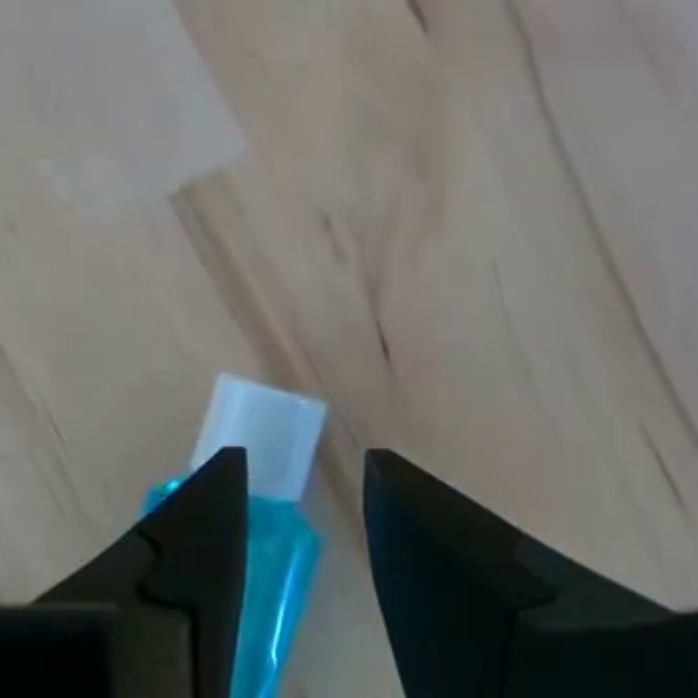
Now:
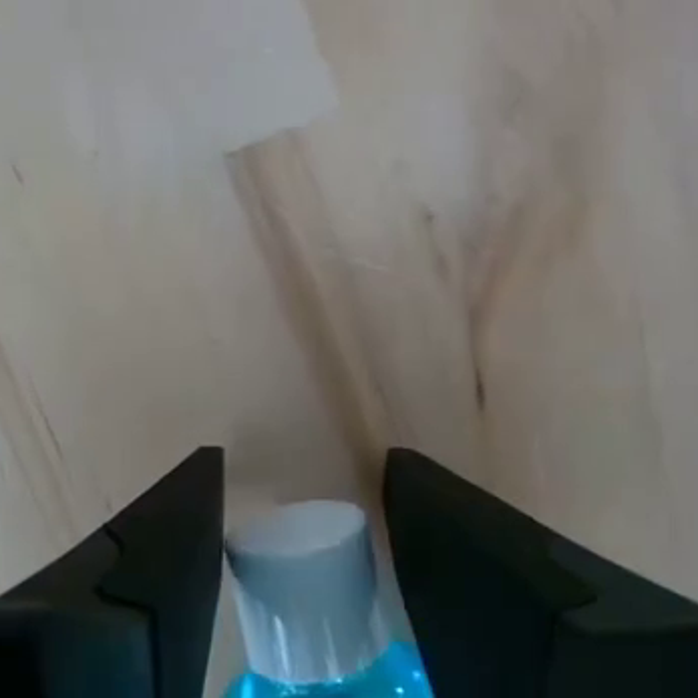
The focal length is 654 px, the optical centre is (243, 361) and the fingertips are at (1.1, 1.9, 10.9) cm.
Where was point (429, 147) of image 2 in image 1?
[320, 170]
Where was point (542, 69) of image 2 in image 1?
[392, 103]
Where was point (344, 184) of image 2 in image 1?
[260, 203]
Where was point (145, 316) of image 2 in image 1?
[118, 320]
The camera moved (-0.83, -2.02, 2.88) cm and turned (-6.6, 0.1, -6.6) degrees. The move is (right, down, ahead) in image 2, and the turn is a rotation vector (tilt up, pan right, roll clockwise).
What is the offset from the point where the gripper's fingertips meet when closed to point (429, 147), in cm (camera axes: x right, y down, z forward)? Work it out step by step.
Match in image 1: (320, 170)
Lens distortion: small
Corrected for the turn = (320, 170) rotated by (6.6, -0.1, 6.6) degrees = (349, 96)
Disparity in x = 349 − 429 = -80 px
Pixels from centre = 349 − 243 = 106 px
Depth = (focal length × move right − pixels from centre × move ahead) ÷ disparity = (654 × (-0.83) − 106 × 2.88) ÷ (-80) = (-542.82 − 305.28) ÷ (-80) = -848.1 ÷ (-80) = 10.6 cm
Right of the camera = (x − centre x) × depth ÷ focal length = (429 − 243) × 10.6 ÷ 654 = 3.0 cm
Down from the camera = (y − centre y) × depth ÷ focal length = (147 − 361) × 10.6 ÷ 654 = -3.5 cm
From the fingertips = (right, down, depth) − fingertips = (3.0, -3.5, 10.6) − (1.1, 1.9, 10.9) = (1.9, -5.4, -0.3) cm
Between the fingers? no
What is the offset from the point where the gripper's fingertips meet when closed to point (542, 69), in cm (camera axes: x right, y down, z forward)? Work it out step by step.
Match in image 1: (392, 103)
Lens distortion: small
Corrected for the turn = (392, 103) rotated by (6.6, -0.1, 6.6) degrees = (433, 32)
Disparity in x = 433 − 542 = -109 px
Pixels from centre = 433 − 243 = 190 px
Depth = (focal length × move right − pixels from centre × move ahead) ÷ disparity = (654 × (-0.83) − 190 × 2.88) ÷ (-109) = (-542.82 − 547.2) ÷ (-109) = -1090.02 ÷ (-109) = 10.0 cm
Right of the camera = (x − centre x) × depth ÷ focal length = (542 − 243) × 10.0 ÷ 654 = 4.6 cm
Down from the camera = (y − centre y) × depth ÷ focal length = (69 − 361) × 10.0 ÷ 654 = -4.5 cm
From the fingertips = (right, down, depth) − fingertips = (4.6, -4.5, 10.0) − (1.1, 1.9, 10.9) = (3.5, -6.4, -0.9) cm
Between the fingers? no
